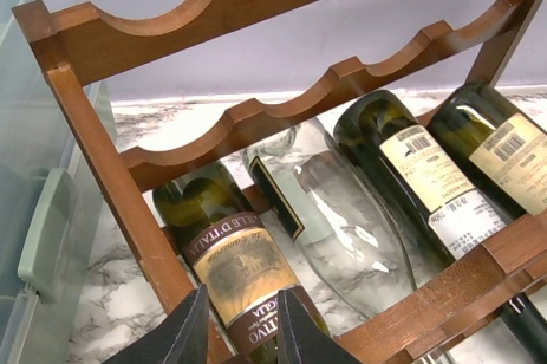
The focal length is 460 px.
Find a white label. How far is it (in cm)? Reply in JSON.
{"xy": [467, 221], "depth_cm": 38.7}
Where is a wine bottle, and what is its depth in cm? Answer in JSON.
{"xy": [407, 168], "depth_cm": 41.0}
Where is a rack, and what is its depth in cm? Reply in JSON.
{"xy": [80, 44], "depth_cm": 23.0}
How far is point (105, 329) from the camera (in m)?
0.419
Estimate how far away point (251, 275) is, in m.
0.353
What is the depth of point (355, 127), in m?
0.447
